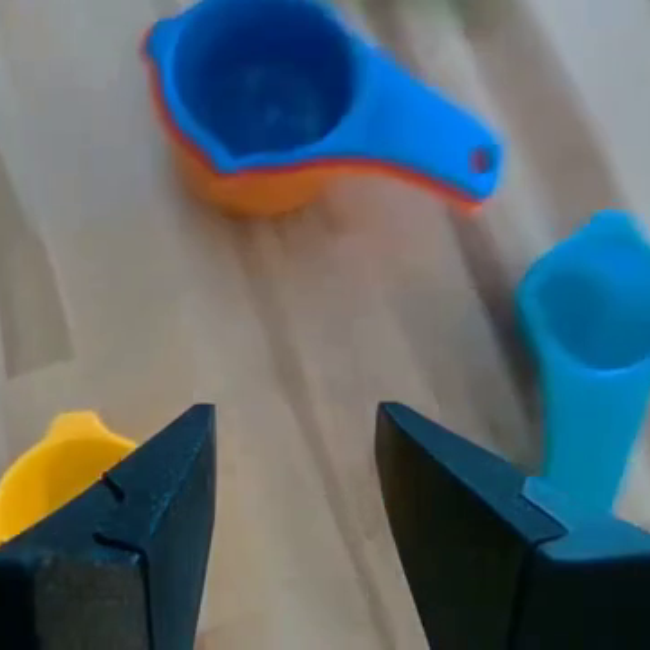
**Pick the item nearer the photo's left edge: the yellow cup located at <78, 450> or the blue cup located at <600, 297>?**
The yellow cup.

**In a mirror-image copy of this picture, where would the blue cup located at <600, 297> be relative to the yellow cup located at <78, 450>: left or right?**
Left.

